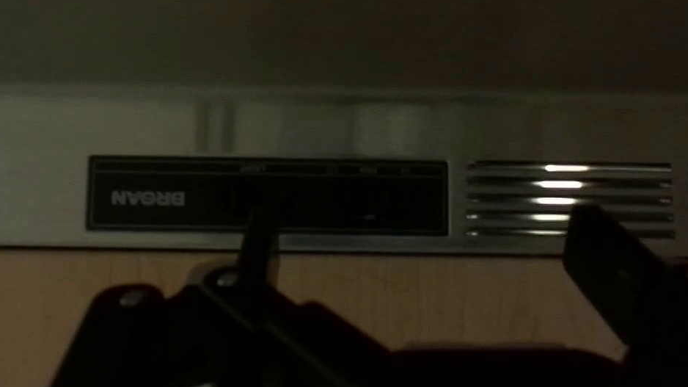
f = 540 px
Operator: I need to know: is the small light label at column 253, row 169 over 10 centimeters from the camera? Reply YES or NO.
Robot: YES
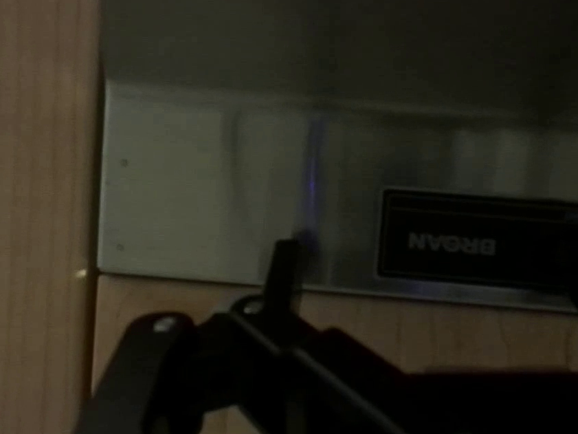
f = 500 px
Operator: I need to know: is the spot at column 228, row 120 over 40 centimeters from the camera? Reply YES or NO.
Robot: NO
